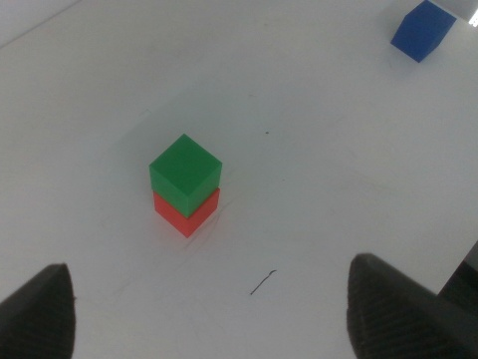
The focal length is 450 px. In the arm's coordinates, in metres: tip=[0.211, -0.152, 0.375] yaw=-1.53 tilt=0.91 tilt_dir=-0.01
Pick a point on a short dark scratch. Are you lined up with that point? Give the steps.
Short dark scratch: at (262, 281)
Going straight down, the gripper lands: below the image
Gap right in the image ≈ 0.078 m
Gap up in the image ≈ 0.117 m
Image right, in the arm's axes = (cos(yaw), sin(yaw)) = (cos(-1.53), sin(-1.53)) = (0.041, -0.999)
Image up, in the arm's axes = (-sin(yaw), cos(yaw)) = (0.999, 0.041)
Move = gap right × image right + gap up × image up = 0.078 × (0.041, -0.999) + 0.117 × (0.999, 0.041) = (0.120, -0.073) m
Target = tip + move = (0.211, -0.152) + (0.120, -0.073) = (0.331, -0.225) m
Length of the move = √(0.120² + (-0.073)²) = 0.140 m
Lined up (within 0.02 m)? 0.140 ≥ 0.02, so no
